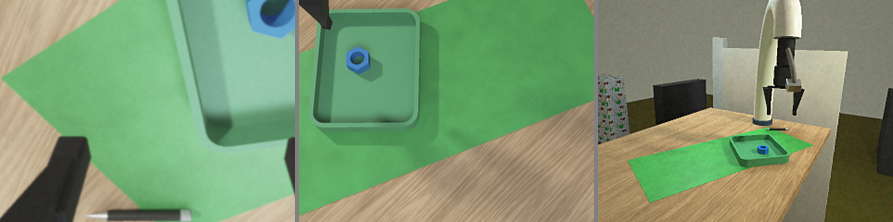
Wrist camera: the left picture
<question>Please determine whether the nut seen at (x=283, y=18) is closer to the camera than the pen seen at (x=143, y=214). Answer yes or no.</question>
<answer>yes</answer>
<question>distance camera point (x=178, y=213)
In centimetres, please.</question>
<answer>approximately 34 cm</answer>
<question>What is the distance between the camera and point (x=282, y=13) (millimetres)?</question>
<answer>approximately 216 mm</answer>
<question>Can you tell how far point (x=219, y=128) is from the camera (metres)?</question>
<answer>approximately 0.28 m</answer>
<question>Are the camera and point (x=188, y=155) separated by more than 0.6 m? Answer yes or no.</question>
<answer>no</answer>
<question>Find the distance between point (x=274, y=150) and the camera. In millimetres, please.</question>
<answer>approximately 296 mm</answer>
